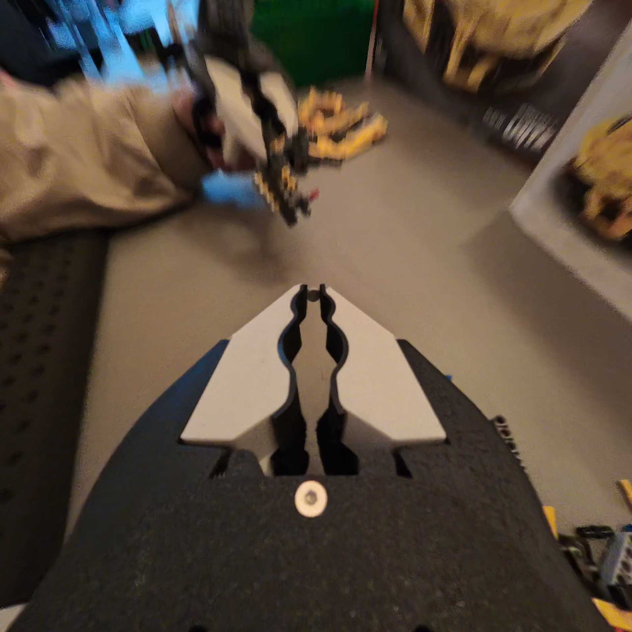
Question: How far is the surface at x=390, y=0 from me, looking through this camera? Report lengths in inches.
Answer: 16.1 inches.

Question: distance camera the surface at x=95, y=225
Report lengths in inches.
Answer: 12.3 inches.

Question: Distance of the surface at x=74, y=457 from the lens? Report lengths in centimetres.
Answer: 19.5 centimetres.

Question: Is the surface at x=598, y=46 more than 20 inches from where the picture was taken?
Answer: No.

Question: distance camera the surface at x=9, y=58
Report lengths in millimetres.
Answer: 763 millimetres.

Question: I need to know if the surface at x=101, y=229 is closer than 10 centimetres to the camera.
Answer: No.

